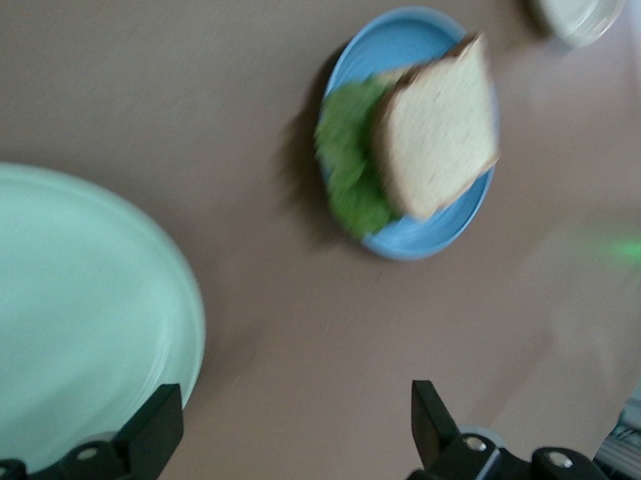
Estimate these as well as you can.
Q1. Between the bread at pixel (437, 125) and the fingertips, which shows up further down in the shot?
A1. The fingertips are further down in the shot.

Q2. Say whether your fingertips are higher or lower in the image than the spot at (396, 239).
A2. In the image, the fingertips appear lower than the spot at (396, 239).

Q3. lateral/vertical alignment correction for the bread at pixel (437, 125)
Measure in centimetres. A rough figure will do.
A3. Needs 9 cm right and 14 cm up to point at the bread at pixel (437, 125).

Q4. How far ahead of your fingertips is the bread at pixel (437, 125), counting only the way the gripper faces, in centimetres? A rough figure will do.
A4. Estimated 12 cm.

